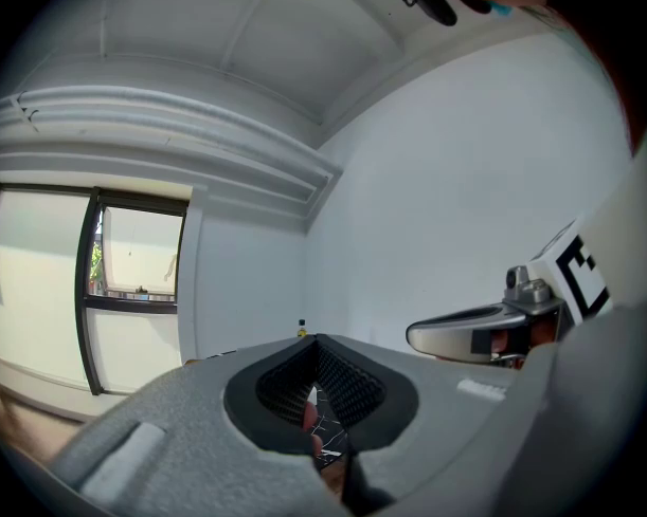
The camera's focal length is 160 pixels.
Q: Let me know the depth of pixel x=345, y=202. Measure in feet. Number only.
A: 4
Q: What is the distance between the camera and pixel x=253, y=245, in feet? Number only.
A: 4
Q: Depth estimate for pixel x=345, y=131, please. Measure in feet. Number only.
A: 4
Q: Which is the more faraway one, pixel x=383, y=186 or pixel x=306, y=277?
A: pixel x=306, y=277
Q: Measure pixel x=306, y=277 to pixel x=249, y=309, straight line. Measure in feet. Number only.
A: 2
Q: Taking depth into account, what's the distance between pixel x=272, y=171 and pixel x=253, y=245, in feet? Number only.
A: 2
